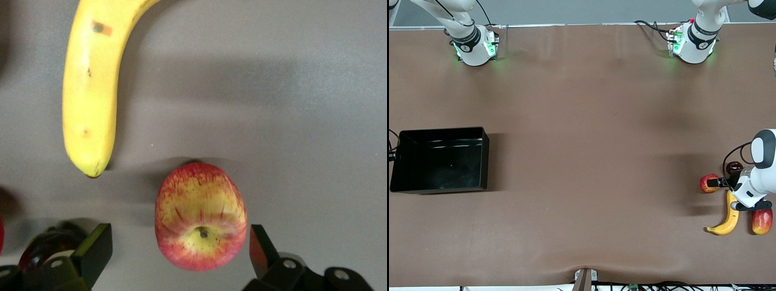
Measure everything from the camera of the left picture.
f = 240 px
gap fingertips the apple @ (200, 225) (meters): 0.022
